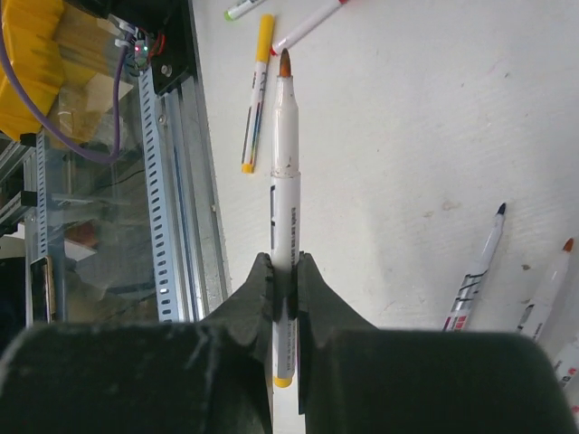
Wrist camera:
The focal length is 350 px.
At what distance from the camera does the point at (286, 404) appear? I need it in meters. 0.283
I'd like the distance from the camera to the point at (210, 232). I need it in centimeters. 35.5
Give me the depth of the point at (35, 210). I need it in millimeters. 664
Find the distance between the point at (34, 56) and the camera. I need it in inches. 23.5
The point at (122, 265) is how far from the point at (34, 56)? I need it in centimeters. 41.9
